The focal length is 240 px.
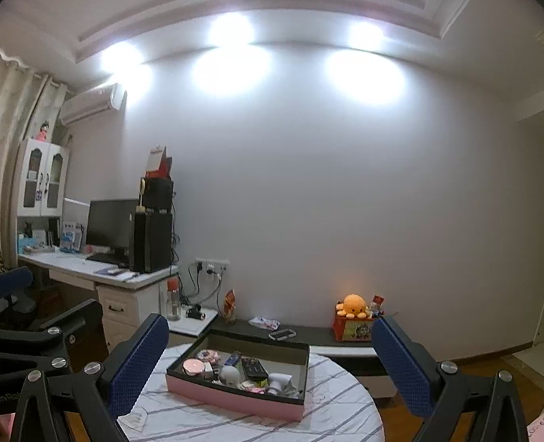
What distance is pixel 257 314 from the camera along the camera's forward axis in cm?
153.3

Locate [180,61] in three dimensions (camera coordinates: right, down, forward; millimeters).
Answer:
(-765, -1400, 1656)

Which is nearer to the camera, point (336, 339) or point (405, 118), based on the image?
point (336, 339)

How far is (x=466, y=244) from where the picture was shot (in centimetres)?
140.7

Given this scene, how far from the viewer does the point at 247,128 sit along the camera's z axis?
1.573 metres

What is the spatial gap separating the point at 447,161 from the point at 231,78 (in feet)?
5.682

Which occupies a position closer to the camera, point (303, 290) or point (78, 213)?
point (303, 290)

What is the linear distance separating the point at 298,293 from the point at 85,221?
1910 millimetres

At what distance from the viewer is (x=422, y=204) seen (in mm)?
1455

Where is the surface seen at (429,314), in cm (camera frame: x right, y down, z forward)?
(117.5, 65.3, 142.2)

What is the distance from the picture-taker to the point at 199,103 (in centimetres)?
161.4

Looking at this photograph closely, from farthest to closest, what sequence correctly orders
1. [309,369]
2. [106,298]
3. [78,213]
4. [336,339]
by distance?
[78,213]
[336,339]
[106,298]
[309,369]

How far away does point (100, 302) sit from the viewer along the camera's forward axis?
1.064 meters

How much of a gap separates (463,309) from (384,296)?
79.0 centimetres

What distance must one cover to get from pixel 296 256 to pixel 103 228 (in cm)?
141.4

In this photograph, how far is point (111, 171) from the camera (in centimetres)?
167.6

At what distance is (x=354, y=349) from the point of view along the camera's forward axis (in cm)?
116.9

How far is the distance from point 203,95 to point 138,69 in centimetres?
89.0

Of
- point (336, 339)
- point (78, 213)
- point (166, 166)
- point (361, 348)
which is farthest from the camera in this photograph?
point (78, 213)

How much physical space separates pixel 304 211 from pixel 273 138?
53.0cm

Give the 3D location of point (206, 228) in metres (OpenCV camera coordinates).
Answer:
(-0.437, 0.043, 1.578)

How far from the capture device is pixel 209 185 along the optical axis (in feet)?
5.194

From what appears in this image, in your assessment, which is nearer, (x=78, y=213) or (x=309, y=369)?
(x=309, y=369)
